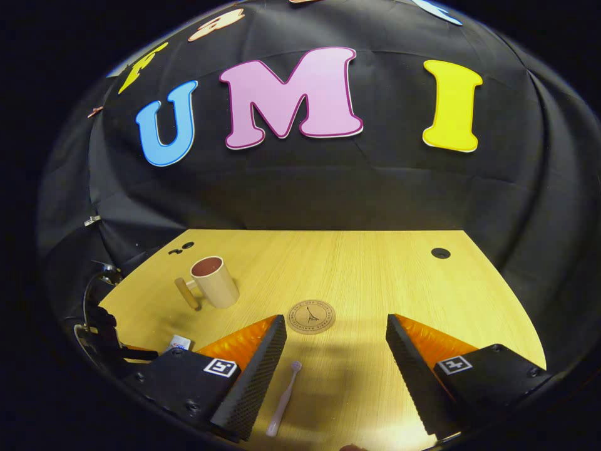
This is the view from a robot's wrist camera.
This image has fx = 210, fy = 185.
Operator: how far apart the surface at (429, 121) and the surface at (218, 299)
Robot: about 67.4 centimeters
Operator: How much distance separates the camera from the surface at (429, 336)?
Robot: about 8.6 centimeters
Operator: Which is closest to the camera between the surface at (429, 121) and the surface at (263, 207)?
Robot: the surface at (429, 121)
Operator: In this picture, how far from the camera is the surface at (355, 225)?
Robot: about 60.7 centimeters
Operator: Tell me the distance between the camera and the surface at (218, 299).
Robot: about 36.9 centimeters
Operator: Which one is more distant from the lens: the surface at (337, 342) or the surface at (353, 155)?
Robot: the surface at (353, 155)
